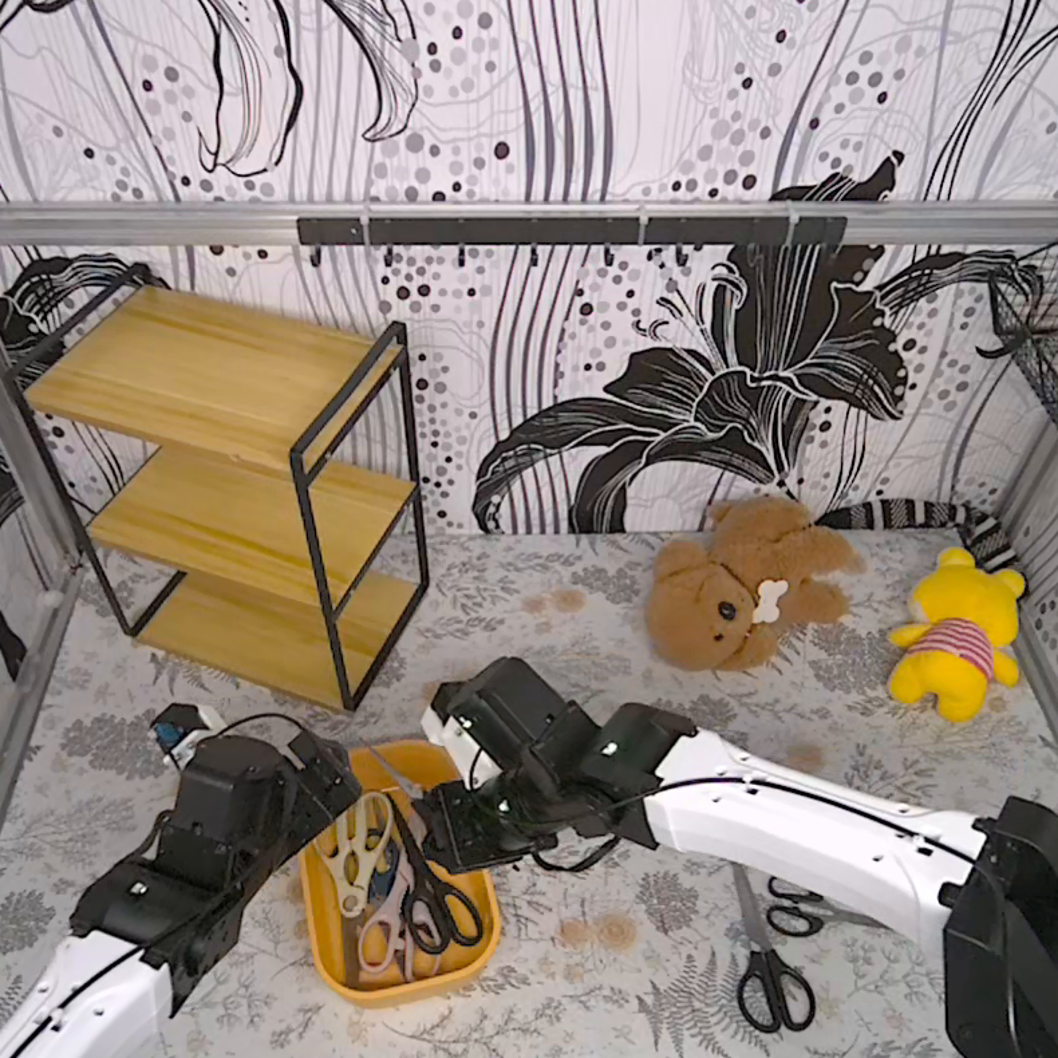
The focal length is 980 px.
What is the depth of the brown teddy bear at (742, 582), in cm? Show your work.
True size: about 23.1 cm
Endpoints: (649, 634), (835, 530)
Size in the image = sqrt((835 - 649)^2 + (634 - 530)^2) = 213 px
Depth = focal length * true size / size in the image = 980 * 23.1 / 213 = 106.3 cm
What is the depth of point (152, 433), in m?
0.837
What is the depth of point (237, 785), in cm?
61.3
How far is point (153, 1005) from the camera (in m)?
0.543
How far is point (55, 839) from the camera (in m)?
0.984
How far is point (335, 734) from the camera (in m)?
1.064
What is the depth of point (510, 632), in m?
1.145
